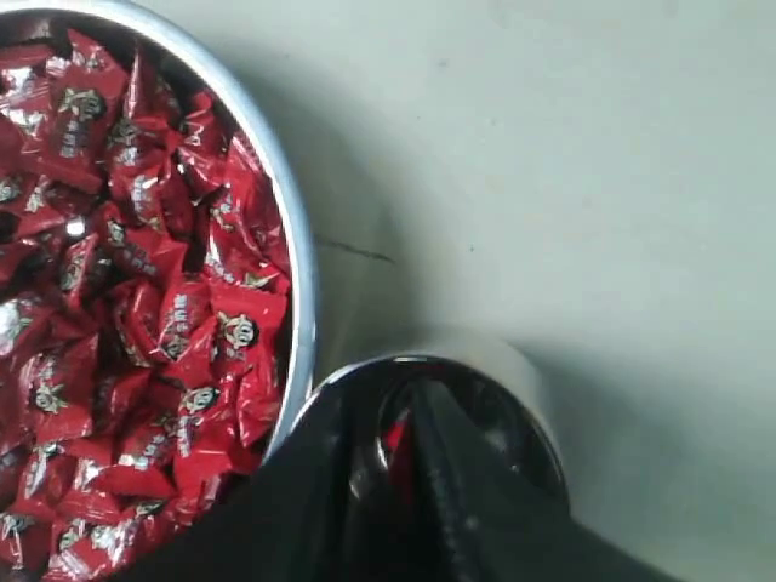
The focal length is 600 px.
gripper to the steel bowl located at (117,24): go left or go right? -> left
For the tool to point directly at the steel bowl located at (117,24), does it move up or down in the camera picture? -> up
